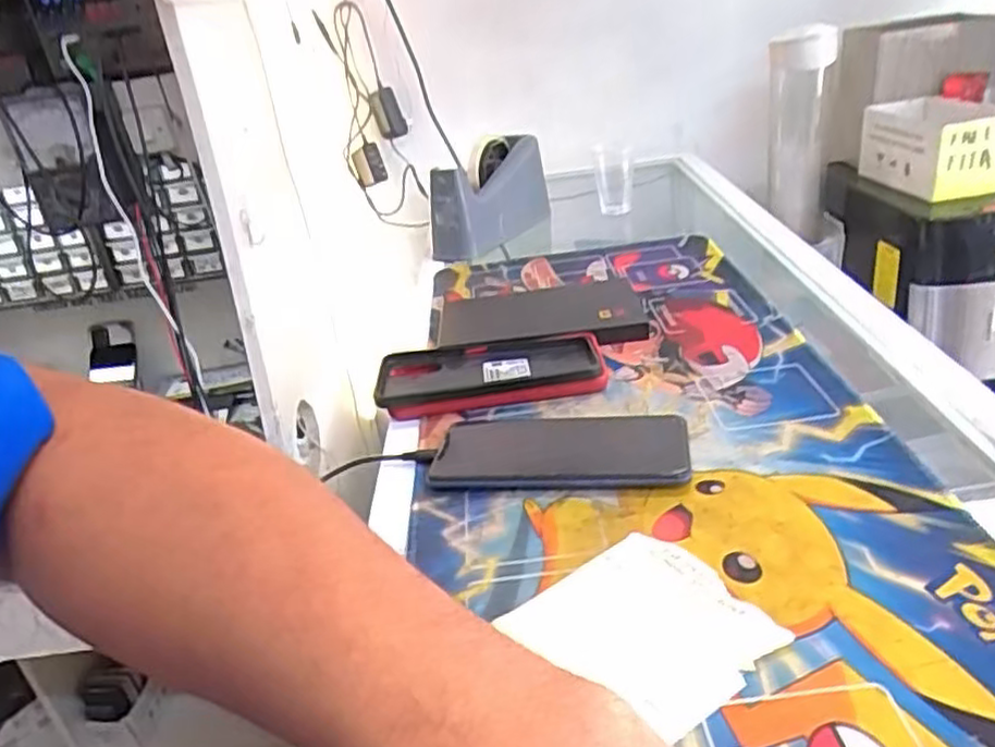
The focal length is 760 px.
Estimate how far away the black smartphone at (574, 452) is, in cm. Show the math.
Edges: (430, 463), (691, 457)
Physical size parallel to the image plane ≈ 16.9 cm
Size in the image = √((691 - 430)² + (463 - 457)²) = 261 px
Depth = focal length × physical size / size in the image = 760 × 16.9 / 261 = 49.2 cm
